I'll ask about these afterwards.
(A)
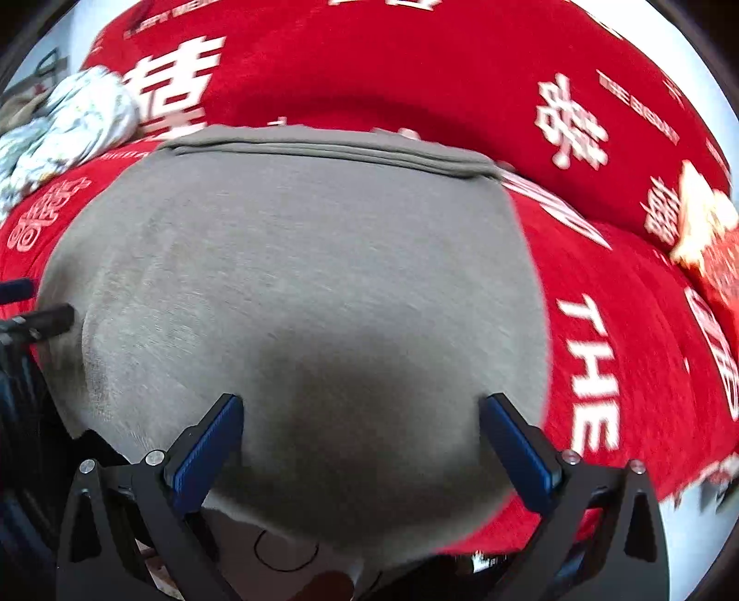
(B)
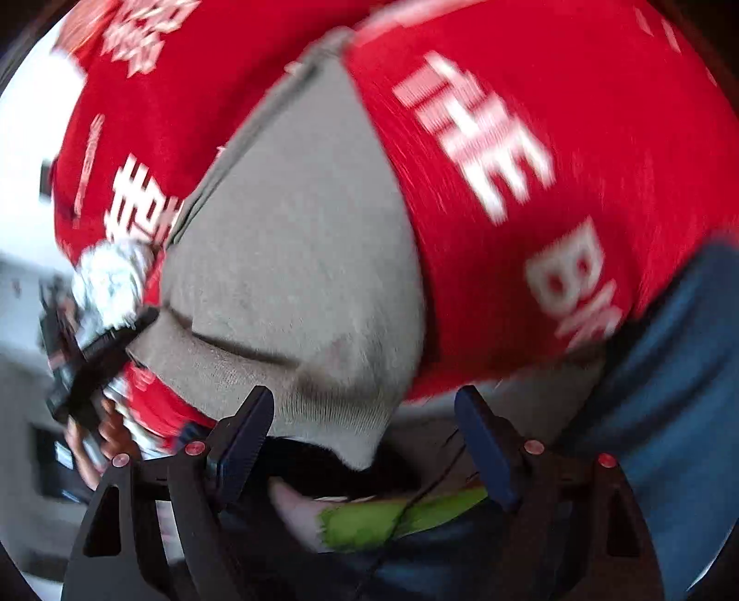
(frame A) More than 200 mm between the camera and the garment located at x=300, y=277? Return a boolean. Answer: False
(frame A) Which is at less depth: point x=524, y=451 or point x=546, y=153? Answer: Point x=524, y=451
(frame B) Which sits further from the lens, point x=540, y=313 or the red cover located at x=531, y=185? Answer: Point x=540, y=313
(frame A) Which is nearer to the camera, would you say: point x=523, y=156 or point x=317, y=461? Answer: Point x=317, y=461
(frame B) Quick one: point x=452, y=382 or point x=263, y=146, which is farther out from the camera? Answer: Point x=263, y=146
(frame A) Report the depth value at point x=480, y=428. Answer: 105 mm
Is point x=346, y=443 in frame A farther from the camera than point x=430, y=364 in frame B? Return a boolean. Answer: False
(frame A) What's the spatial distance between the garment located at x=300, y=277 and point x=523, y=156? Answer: 488 mm
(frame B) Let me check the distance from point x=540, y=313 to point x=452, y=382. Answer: 65 mm
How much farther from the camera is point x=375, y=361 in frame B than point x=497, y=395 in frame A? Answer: 36 mm
